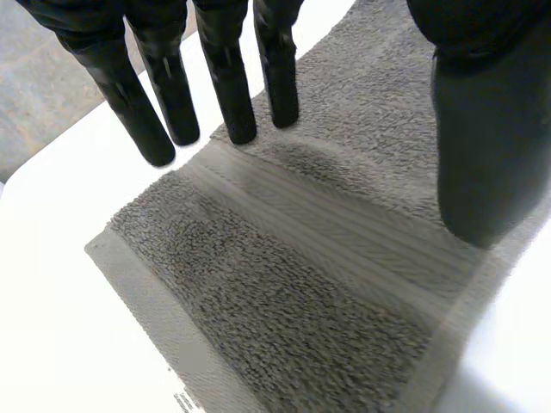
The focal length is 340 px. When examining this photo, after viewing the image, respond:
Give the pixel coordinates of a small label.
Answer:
(182, 401)

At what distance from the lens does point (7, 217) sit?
0.449 m

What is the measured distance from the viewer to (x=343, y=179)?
0.161m

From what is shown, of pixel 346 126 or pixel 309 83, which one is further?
pixel 309 83

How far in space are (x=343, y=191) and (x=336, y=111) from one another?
2.73 inches

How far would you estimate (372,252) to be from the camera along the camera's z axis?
131mm

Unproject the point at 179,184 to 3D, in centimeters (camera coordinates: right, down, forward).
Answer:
(-5.9, -1.5, 20.5)

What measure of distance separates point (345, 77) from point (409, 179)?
0.107 metres

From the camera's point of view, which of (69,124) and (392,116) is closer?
(392,116)

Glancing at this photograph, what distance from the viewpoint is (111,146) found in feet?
1.445

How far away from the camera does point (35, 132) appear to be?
1.945 ft

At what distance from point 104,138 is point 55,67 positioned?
21.8 centimetres

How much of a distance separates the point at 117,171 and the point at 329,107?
27.5 centimetres

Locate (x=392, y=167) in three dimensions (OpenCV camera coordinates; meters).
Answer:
(0.053, -0.019, 0.156)

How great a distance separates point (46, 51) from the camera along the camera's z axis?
55.5cm

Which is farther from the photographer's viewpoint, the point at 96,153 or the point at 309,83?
the point at 96,153

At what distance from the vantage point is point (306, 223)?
151 millimetres

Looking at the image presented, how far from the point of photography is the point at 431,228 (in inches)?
5.08
